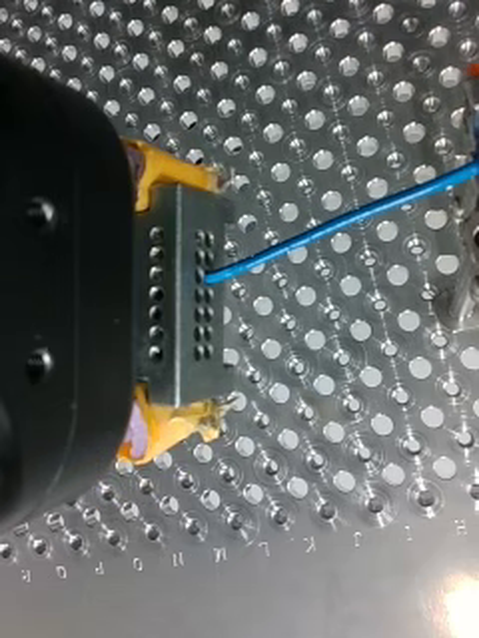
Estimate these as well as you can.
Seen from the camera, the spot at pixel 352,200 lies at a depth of 10.7 inches.
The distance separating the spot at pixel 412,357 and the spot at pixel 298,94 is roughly 5.2 inches.
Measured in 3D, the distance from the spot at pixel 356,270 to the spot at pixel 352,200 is 1.3 inches.
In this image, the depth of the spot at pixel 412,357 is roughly 10.3 inches.
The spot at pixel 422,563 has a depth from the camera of 10.6 inches.
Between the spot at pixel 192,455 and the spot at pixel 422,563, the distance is 4.4 inches.
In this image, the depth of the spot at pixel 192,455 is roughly 11.6 inches.
